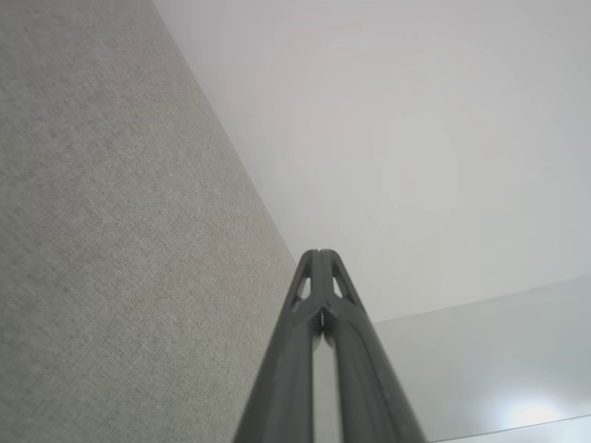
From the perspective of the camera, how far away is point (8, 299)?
0.445ft

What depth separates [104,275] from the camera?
0.578 ft

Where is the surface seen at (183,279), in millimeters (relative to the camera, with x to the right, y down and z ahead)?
(-81, 42, 226)

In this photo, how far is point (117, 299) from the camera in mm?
178

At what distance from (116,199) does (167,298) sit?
7.1 centimetres

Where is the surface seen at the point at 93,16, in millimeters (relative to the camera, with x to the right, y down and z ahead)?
(-151, -154, 227)

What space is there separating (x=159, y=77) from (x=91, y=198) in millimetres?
153

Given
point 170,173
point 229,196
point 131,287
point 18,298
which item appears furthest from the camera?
point 229,196

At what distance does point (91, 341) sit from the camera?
160 mm

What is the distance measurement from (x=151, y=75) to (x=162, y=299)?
193 mm

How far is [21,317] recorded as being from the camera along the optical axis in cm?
13.8

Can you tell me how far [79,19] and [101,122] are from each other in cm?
8.2

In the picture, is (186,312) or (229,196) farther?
(229,196)

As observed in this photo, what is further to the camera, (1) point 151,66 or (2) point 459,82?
(2) point 459,82

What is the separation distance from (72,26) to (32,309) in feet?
0.614

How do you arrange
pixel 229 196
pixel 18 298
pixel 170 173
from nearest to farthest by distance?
pixel 18 298 < pixel 170 173 < pixel 229 196

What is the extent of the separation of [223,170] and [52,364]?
0.224 metres

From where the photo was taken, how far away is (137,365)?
0.585 feet

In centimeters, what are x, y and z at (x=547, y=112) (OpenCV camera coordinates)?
(31.7, -13.7, 34.4)

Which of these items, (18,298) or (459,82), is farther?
(459,82)

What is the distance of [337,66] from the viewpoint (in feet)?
1.273

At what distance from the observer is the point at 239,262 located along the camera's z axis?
29.7 cm

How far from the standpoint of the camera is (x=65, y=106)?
0.184 meters
